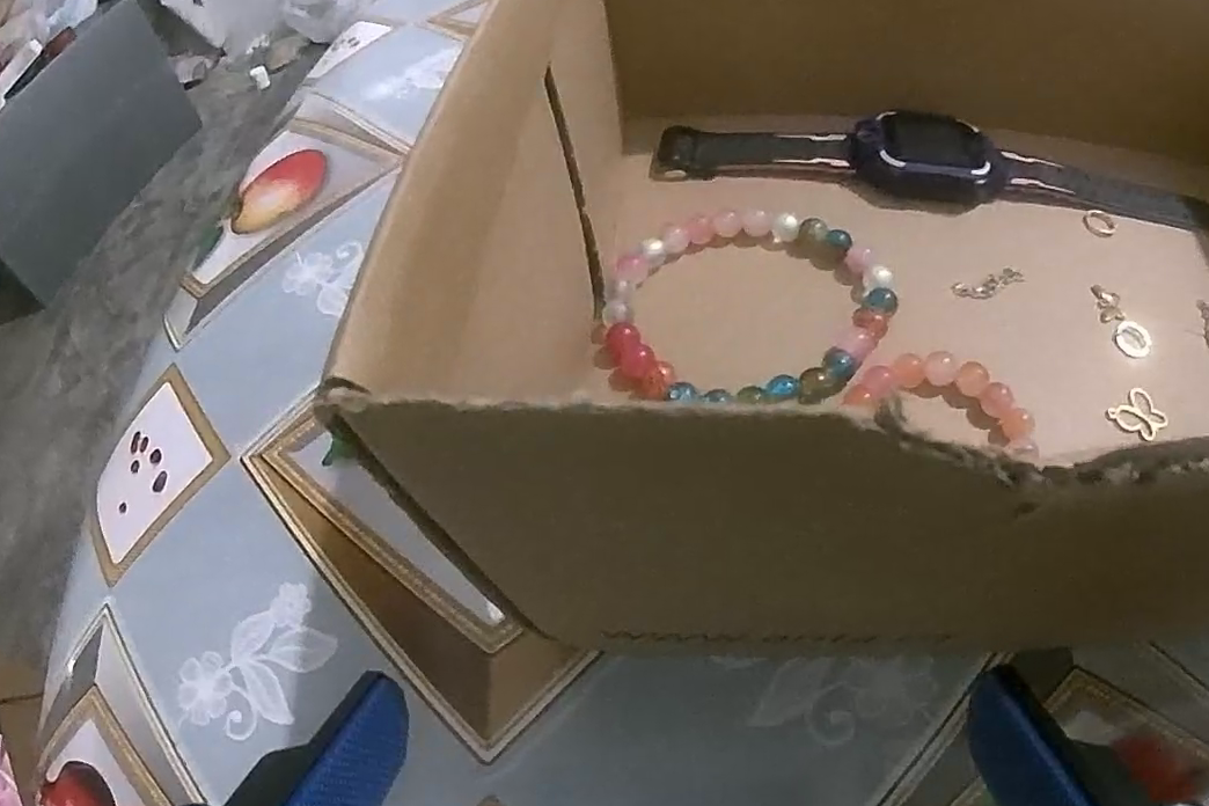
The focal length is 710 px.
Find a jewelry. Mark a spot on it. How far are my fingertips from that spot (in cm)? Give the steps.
Where the fingertips would meet: pixel (687, 672), depth ~ 13.1 cm
Jewelry: pixel (636, 360), depth ~ 21.1 cm
Ahead = object depth - fingertip depth = 21.1 - 13.1 = 8.0 cm
Right of the fingertips ~ -1.6 cm
Down from the fingertips ~ -7.3 cm
Total distance = sqrt(ahead**2 + right**2 + down**2) = sqrt(8.0**2 + (-1.6)**2 + (-7.3)**2) = 10.9 cm
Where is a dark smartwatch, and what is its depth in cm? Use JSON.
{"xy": [925, 156], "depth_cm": 23.3}
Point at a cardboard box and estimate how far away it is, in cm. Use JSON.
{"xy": [488, 429], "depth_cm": 7.3}
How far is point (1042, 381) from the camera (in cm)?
20.3
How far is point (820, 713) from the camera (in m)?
0.16
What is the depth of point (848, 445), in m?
0.07
